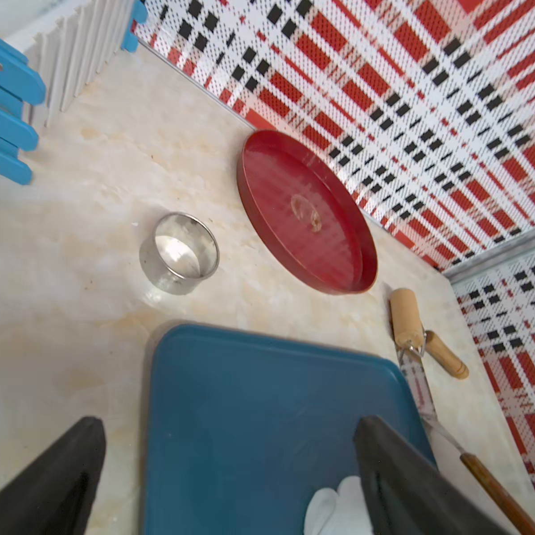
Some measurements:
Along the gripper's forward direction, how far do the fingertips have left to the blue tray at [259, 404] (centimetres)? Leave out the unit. 13.1
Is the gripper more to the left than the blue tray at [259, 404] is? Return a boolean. true
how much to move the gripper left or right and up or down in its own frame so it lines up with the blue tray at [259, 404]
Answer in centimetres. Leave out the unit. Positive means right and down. 3.0, 14.6
